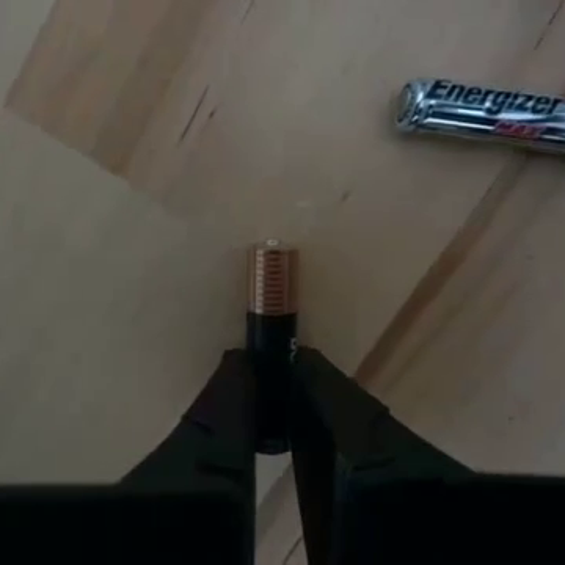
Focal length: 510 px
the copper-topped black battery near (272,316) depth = 10.1 cm
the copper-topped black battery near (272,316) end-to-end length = 4.1 cm
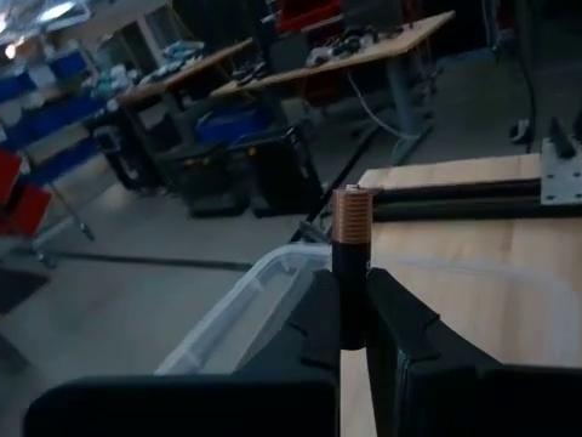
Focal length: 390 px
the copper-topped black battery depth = 10.0 cm
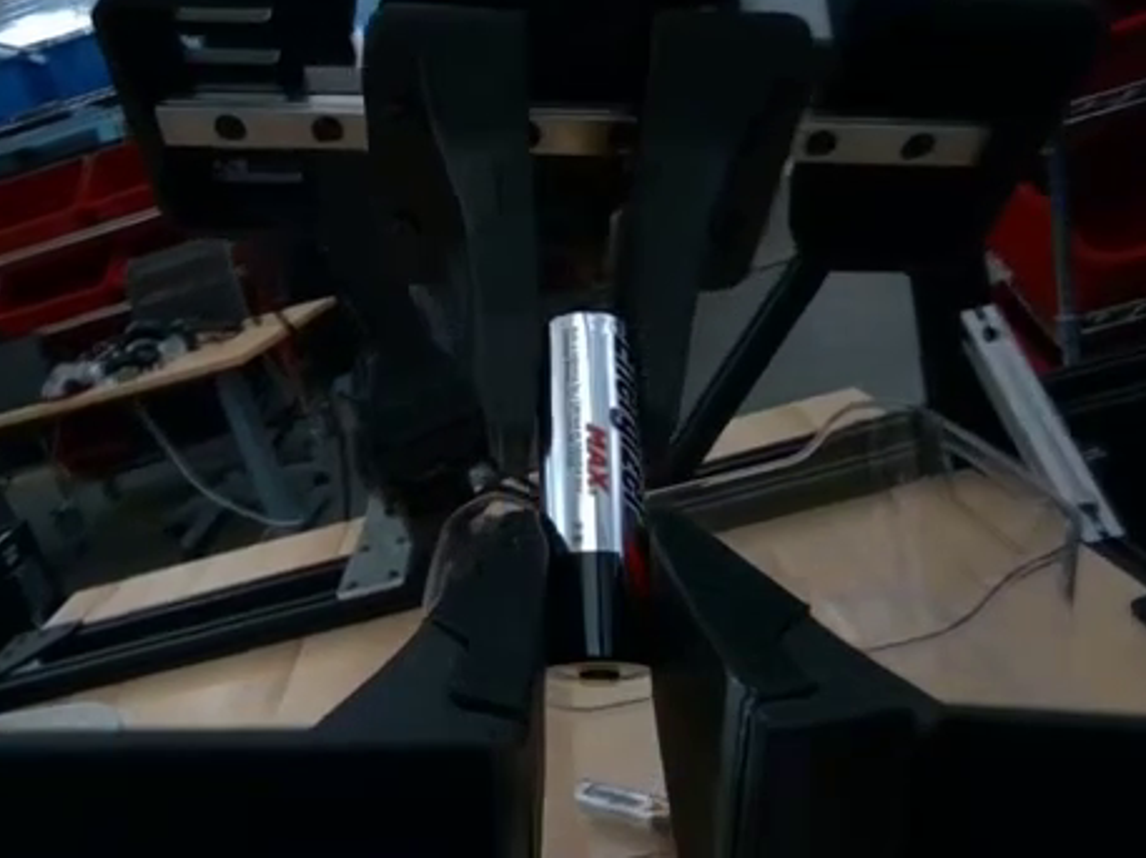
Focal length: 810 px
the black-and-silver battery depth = 10.5 cm
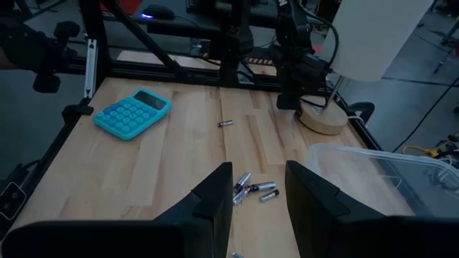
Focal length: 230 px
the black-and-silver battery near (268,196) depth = 44.7 cm
